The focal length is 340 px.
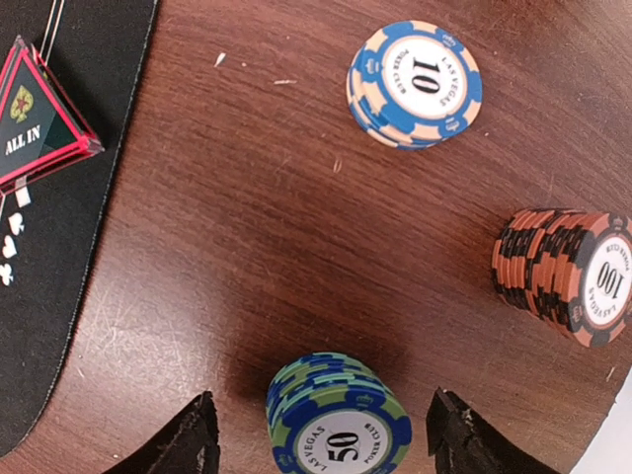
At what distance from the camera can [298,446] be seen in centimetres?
7.9

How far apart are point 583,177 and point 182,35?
16.6 cm

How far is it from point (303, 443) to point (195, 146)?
0.093 m

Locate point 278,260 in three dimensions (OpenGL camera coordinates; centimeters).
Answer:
(-1.3, -0.8, -10.3)

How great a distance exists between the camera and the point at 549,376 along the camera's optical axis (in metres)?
0.116

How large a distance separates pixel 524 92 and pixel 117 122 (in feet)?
0.490

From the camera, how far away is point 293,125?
101 millimetres

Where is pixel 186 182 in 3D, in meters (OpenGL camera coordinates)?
(-0.042, 0.016, -0.099)

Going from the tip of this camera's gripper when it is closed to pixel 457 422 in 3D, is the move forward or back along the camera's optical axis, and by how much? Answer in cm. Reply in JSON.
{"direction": "back", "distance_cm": 2.1}

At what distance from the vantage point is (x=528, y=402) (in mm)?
116

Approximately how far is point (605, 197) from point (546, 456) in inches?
5.29

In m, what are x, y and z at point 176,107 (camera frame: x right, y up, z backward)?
(-0.047, 0.041, -0.097)

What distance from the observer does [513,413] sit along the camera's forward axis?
116 mm

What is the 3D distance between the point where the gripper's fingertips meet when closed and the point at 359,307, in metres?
0.036

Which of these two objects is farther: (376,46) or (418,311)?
(418,311)

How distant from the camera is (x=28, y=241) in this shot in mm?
92

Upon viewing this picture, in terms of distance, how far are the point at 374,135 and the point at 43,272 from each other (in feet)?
0.415

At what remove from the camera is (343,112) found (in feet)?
0.333

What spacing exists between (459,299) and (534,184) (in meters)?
0.053

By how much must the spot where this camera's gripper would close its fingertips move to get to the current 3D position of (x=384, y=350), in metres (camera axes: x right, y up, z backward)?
(0.020, 0.015, -0.016)

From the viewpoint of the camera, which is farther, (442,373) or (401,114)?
(442,373)

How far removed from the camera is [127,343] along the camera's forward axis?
0.328 ft

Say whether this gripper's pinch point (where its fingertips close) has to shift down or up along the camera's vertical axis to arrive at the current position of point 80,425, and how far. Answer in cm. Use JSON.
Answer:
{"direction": "down", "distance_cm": 2.5}

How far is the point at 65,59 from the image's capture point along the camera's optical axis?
8.8cm
